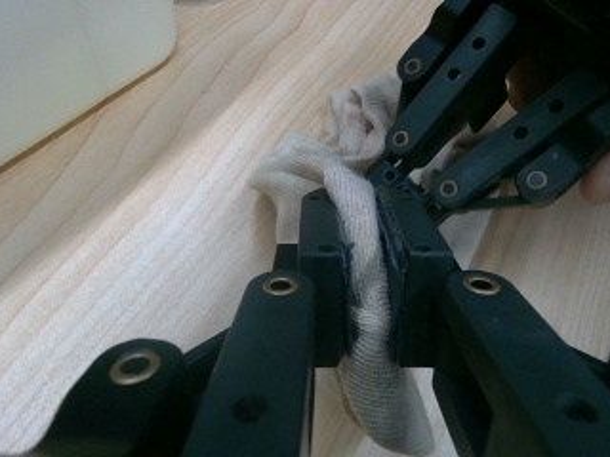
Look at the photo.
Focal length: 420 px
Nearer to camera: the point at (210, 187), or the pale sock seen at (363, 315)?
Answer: pale sock seen at (363, 315)
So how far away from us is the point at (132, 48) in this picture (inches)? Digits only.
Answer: 7.0
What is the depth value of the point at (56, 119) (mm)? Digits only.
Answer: 166
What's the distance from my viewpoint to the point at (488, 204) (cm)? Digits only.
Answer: 11.5
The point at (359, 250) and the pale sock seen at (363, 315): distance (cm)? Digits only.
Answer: 1.5
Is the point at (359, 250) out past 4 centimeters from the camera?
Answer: yes
